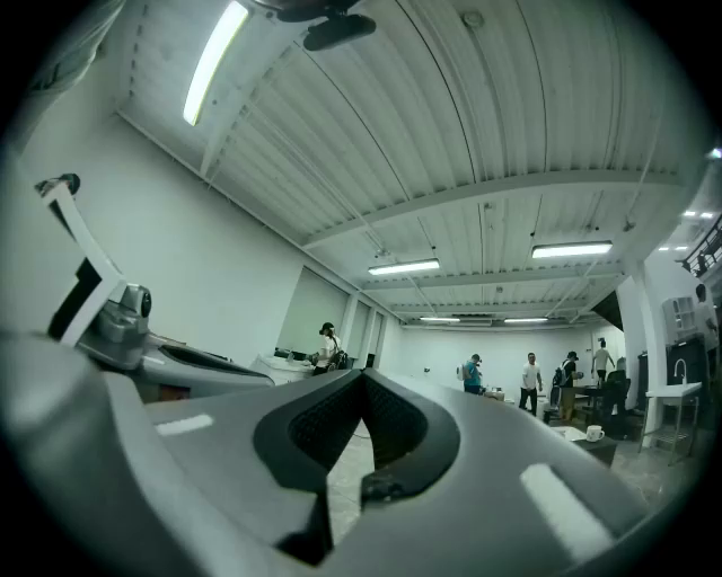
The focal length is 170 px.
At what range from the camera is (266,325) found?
234.9 cm

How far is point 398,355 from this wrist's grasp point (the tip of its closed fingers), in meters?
5.44

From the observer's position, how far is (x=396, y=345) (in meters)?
4.92

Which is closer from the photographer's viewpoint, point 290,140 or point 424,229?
point 290,140

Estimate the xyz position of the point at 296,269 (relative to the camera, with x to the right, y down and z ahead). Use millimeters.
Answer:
(-1200, -276, 2862)

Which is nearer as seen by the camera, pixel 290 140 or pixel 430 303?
pixel 290 140

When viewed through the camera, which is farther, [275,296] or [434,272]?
[434,272]

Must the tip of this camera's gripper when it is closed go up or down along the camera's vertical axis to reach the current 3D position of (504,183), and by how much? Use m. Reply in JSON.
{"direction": "up", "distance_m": 0.956}

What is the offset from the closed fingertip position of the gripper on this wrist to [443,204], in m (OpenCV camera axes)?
(0.761, -0.821, 1.324)

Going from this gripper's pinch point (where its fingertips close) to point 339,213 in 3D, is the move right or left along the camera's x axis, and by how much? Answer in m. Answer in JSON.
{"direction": "left", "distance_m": 0.326}

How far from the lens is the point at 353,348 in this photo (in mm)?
4135

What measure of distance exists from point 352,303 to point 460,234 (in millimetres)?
2804

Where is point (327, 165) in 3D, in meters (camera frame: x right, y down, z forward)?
(-0.371, -1.226, 1.492)

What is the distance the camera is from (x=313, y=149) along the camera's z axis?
4.409 feet

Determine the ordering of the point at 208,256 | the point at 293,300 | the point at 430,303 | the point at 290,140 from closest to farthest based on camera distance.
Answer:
the point at 290,140
the point at 208,256
the point at 293,300
the point at 430,303

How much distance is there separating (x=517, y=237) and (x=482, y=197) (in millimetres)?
1004

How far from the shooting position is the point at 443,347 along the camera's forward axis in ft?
14.74

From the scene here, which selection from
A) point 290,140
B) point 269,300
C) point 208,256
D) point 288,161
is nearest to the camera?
point 290,140

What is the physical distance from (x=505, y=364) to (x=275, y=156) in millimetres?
6167

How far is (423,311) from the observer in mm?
4395

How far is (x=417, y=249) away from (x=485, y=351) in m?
3.70

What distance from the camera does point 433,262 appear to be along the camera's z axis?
2.12 m

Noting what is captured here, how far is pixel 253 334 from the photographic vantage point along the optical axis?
2.16m

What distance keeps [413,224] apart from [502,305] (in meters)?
3.22

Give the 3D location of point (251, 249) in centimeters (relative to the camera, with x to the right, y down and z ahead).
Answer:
(-168.9, -53.7, 222.9)

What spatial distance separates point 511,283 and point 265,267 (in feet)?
13.00

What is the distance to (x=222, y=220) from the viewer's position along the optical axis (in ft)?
6.16
